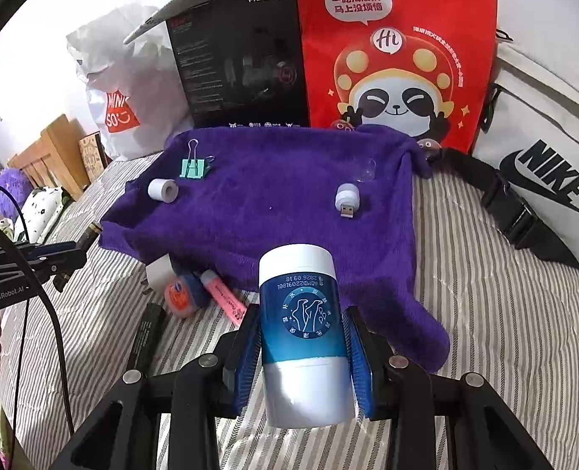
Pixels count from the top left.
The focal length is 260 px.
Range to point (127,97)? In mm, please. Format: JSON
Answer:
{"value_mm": 299}
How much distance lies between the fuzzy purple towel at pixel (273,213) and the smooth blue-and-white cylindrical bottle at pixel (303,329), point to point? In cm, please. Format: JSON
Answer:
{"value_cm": 18.4}
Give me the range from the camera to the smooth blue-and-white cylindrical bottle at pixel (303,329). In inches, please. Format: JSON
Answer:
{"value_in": 3.6}
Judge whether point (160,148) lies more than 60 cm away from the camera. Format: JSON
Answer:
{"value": false}
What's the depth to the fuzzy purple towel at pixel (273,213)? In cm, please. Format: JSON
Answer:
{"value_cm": 26.5}
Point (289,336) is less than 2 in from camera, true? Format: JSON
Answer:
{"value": false}
